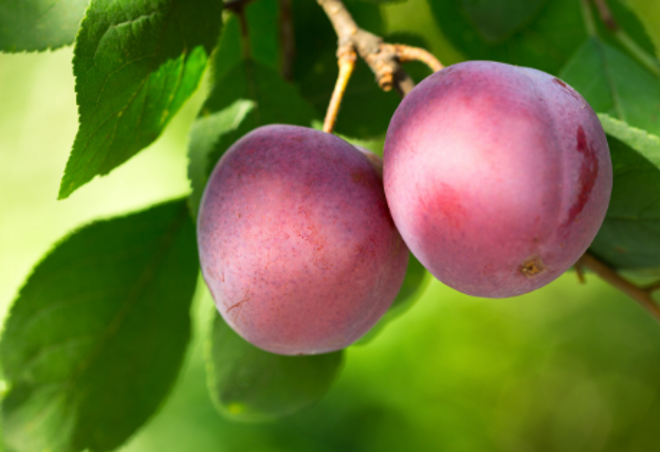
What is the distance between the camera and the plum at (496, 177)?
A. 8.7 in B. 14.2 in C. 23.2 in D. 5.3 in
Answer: D. 5.3 in
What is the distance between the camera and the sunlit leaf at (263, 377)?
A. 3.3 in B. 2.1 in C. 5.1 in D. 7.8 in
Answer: D. 7.8 in
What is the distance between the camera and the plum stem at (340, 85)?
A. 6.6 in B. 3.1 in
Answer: A. 6.6 in
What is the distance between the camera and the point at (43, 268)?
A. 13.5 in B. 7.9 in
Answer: B. 7.9 in
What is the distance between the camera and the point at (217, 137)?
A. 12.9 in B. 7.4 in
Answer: B. 7.4 in
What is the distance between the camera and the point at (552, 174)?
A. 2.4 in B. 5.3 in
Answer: B. 5.3 in
